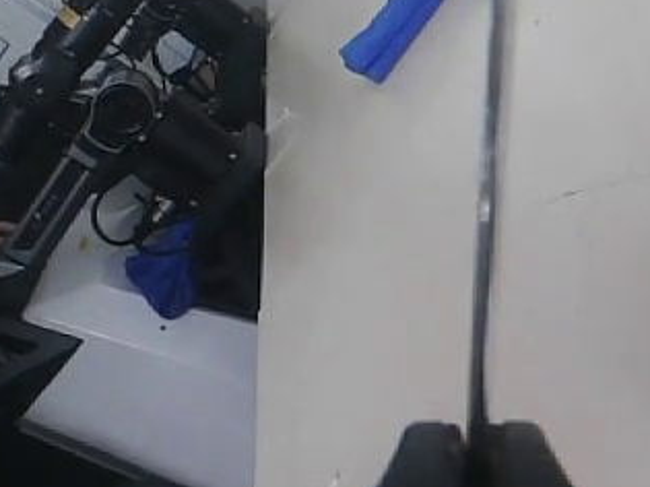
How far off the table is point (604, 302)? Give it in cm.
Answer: 0.0 centimetres
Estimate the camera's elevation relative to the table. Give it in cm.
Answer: 23.8 centimetres
